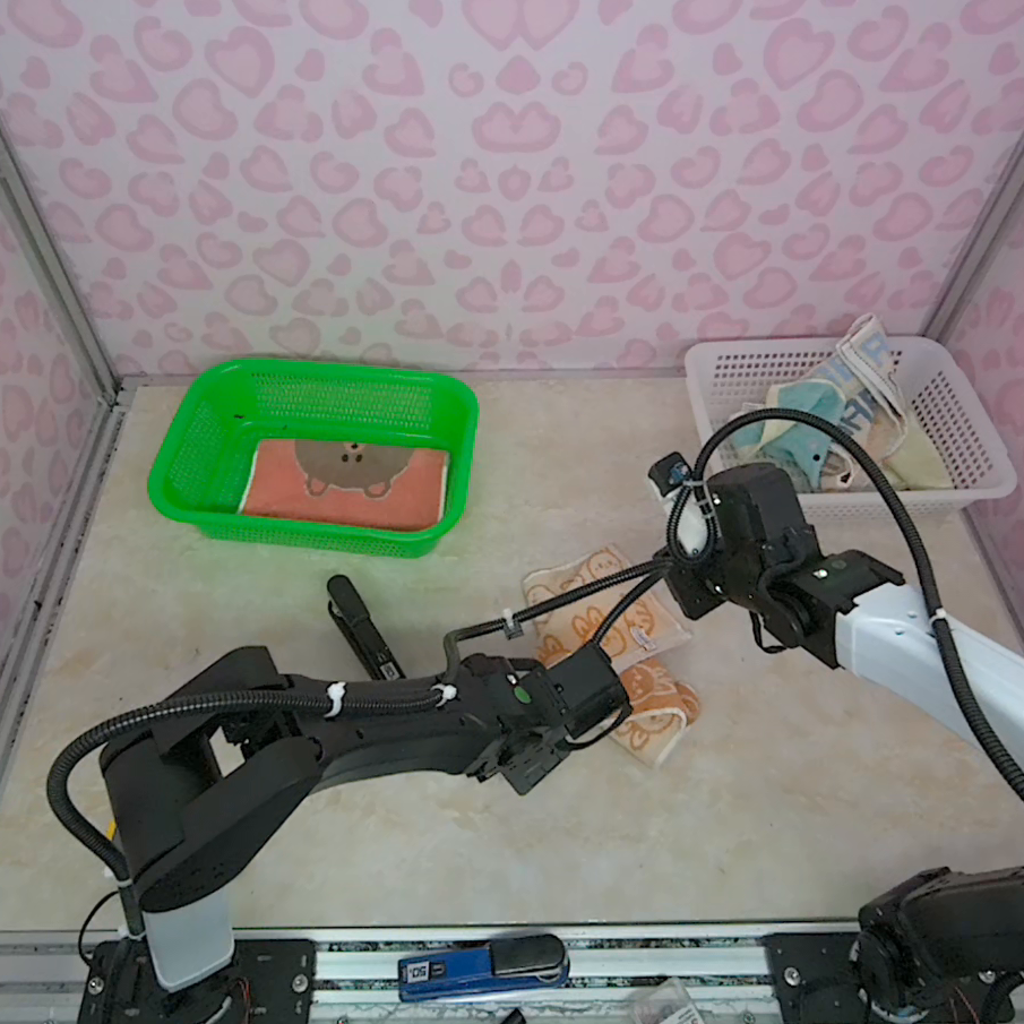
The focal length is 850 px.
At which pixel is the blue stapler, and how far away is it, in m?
(505, 960), 0.717 m
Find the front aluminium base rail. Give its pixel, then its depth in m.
(682, 996), 0.729 m
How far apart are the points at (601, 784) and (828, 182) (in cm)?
75.3
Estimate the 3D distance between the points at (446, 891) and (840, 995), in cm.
35.7
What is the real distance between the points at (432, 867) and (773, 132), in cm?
88.1
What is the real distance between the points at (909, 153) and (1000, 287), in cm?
22.9
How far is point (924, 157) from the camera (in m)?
1.009
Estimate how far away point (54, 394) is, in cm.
114.3
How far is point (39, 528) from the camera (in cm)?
110.5
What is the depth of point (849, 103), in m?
0.962
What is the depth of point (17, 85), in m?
0.932
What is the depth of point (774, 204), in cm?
105.7
